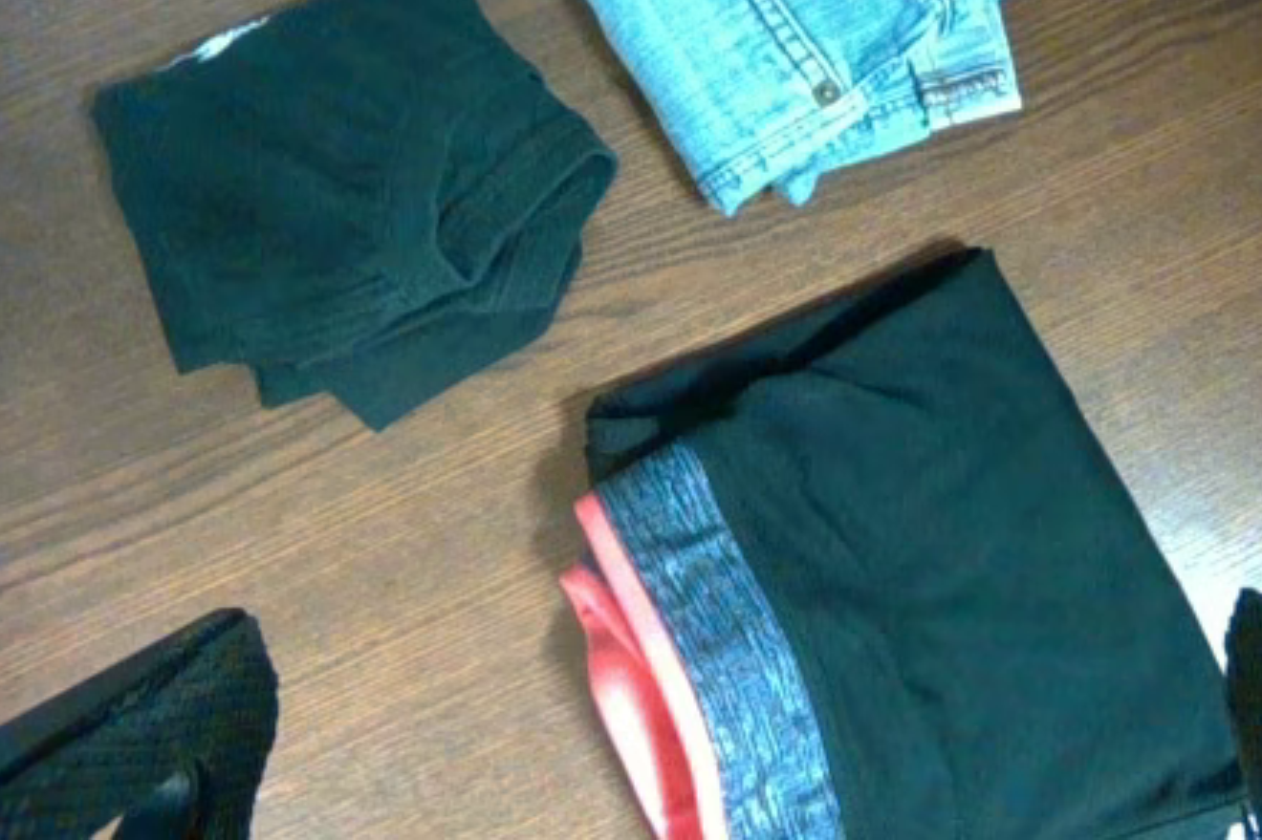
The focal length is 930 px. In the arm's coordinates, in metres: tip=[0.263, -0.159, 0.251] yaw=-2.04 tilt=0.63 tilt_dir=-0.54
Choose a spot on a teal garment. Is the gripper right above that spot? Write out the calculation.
Teal garment: pixel (359, 167)
Where the gripper would land: (679, 554)
Gap right in the picture ~ -0.117 m
Gap up in the picture ~ 0.135 m
Picture right, in the arm's axes = (cos(yaw), sin(yaw)) = (cos(-2.04), sin(-2.04)) = (-0.452, -0.892)
Picture up, in the arm's axes = (-sin(yaw), cos(yaw)) = (0.892, -0.452)
Move = gap right * picture right + gap up * picture up = -0.117 * (-0.452, -0.892) + 0.135 * (0.892, -0.452) = (0.173, 0.043) m
Goal = tip + move = (0.263, -0.159) + (0.173, 0.043) = (0.436, -0.116) m
Distance to move = sqrt(0.173**2 + 0.043**2) = 0.178 m
Lined up (within 0.02 m)? 0.178 >= 0.02, so no
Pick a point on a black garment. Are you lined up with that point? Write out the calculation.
Black garment: pixel (927, 508)
Where the gripper would land: (679, 554)
Gap right in the picture ~ 0.090 m
Gap up in the picture ~ 0.015 m
Picture right, in the arm's axes = (cos(yaw), sin(yaw)) = (cos(-2.04), sin(-2.04)) = (-0.452, -0.892)
Picture up, in the arm's axes = (-sin(yaw), cos(yaw)) = (0.892, -0.452)
Move = gap right * picture right + gap up * picture up = 0.090 * (-0.452, -0.892) + 0.015 * (0.892, -0.452) = (-0.027, -0.087) m
Goal = tip + move = (0.263, -0.159) + (-0.027, -0.087) = (0.236, -0.246) m
Distance to move = sqrt((-0.027)**2 + (-0.087)**2) = 0.091 m
Lined up (within 0.02 m)? 0.091 >= 0.02, so no
